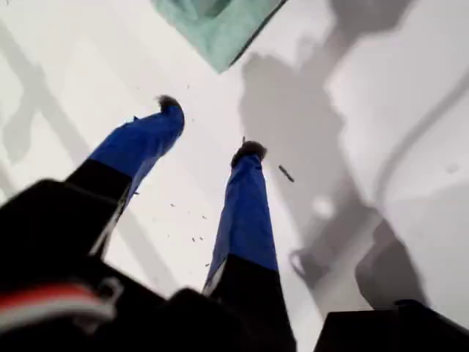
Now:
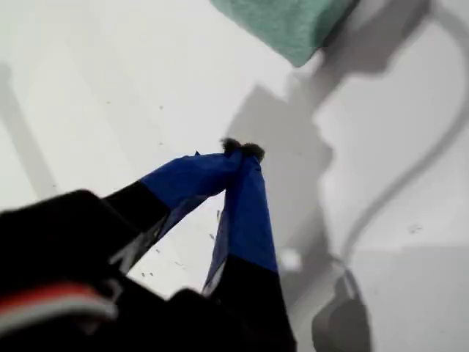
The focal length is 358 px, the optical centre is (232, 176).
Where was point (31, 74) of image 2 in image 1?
[79, 53]
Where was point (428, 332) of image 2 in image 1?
out of view
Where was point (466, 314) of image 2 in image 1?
out of view
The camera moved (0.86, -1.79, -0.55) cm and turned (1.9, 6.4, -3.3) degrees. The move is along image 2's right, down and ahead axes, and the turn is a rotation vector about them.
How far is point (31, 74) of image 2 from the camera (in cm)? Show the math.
Same point in image 1: (79, 53)
Lens distortion: small
With the camera's turn undone = (79, 53) rotated by (-1.9, -6.4, 3.3) degrees = (39, 50)
Parallax in y = 50 − 74 = -24 px
Pixels from centre = 50 − 176 = -126 px
Depth = (focal length × move down − pixels from centre × move ahead) ÷ parallax = (358 × (-1.79) − (-126) × (-0.55)) ÷ (-24) = (-640.82 − 69.3) ÷ (-24) = -710.12 ÷ (-24) = 29.6 cm
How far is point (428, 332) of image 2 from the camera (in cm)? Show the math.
Same point in image 1: out of view, so can't triangulate
Depth ≈ 21.6 cm
